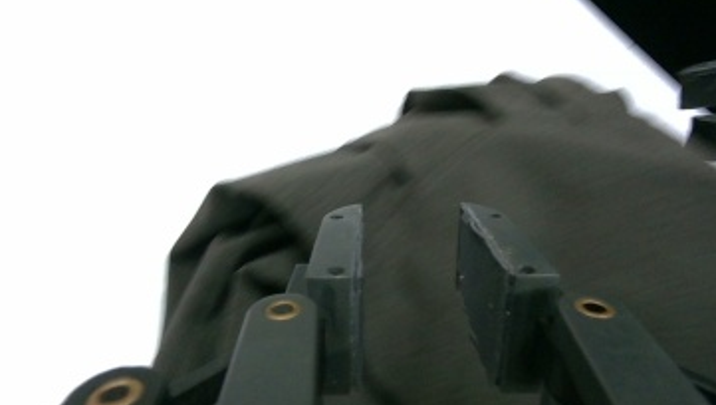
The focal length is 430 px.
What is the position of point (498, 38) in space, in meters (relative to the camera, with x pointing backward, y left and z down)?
(-0.391, -0.129, -0.150)

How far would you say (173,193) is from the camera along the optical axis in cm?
22.8

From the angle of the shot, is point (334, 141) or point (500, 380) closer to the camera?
point (500, 380)

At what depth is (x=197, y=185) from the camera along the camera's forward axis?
0.234 m

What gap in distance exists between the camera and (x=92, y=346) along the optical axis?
18.4 cm

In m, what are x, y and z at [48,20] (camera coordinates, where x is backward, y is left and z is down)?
(-0.259, 0.180, -0.106)

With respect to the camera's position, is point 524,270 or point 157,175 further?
point 157,175

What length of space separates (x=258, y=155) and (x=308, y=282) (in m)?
0.190

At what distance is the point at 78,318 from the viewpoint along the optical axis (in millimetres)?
187

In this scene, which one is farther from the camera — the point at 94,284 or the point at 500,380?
the point at 94,284

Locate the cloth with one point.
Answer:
[552, 219]

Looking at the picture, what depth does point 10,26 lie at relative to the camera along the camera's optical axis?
0.250 m

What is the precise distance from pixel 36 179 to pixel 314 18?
0.697 feet

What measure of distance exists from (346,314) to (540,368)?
0.123 feet

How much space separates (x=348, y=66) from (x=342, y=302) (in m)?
0.265

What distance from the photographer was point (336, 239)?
90 mm

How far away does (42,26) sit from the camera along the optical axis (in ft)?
0.840

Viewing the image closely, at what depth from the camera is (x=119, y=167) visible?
227mm
